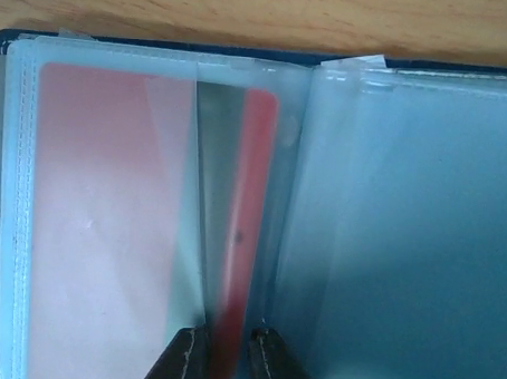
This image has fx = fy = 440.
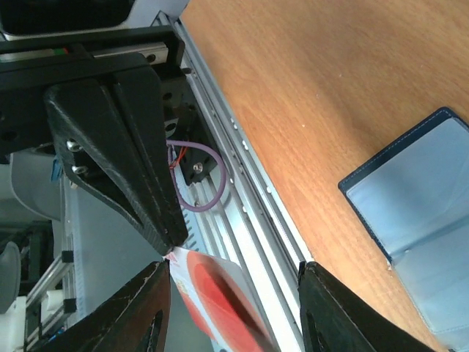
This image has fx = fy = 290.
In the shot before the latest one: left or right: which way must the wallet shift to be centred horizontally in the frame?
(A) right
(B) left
B
